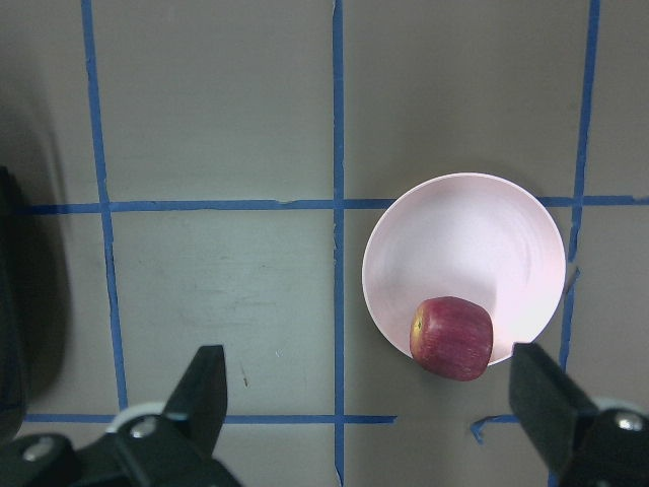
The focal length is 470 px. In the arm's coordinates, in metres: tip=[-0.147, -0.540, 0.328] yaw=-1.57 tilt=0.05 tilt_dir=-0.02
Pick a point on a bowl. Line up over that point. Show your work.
Bowl: at (467, 235)
Going straight down, the gripper lands at: (351, 230)
Gap right in the image ~ 0.117 m
Gap up in the image ~ -0.006 m
Image right, in the arm's axes = (cos(yaw), sin(yaw)) = (cos(-1.57), sin(-1.57)) = (0.001, -1.000)
Image up, in the arm's axes = (-sin(yaw), cos(yaw)) = (1.000, 0.001)
Move = gap right * image right + gap up * image up = 0.117 * (0.001, -1.000) + (-0.006) * (1.000, 0.001) = (-0.006, -0.117) m
Target = tip + move = (-0.147, -0.540) + (-0.006, -0.117) = (-0.153, -0.657) m
Distance to move = sqrt((-0.006)**2 + (-0.117)**2) = 0.117 m
Lined up before moving (within 0.02 m)? 0.117 >= 0.02, so no
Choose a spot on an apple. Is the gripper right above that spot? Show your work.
Apple: at (451, 330)
Going straight down, the gripper lands at: (351, 230)
Gap right in the image ~ 0.088 m
Gap up in the image ~ -0.081 m
Image right, in the arm's axes = (cos(yaw), sin(yaw)) = (cos(-1.57), sin(-1.57)) = (0.001, -1.000)
Image up, in the arm's axes = (-sin(yaw), cos(yaw)) = (1.000, 0.001)
Move = gap right * image right + gap up * image up = 0.088 * (0.001, -1.000) + (-0.081) * (1.000, 0.001) = (-0.081, -0.088) m
Target = tip + move = (-0.147, -0.540) + (-0.081, -0.088) = (-0.228, -0.628) m
Distance to move = sqrt((-0.081)**2 + (-0.088)**2) = 0.120 m
Lined up (within 0.02 m)? 0.120 >= 0.02, so no
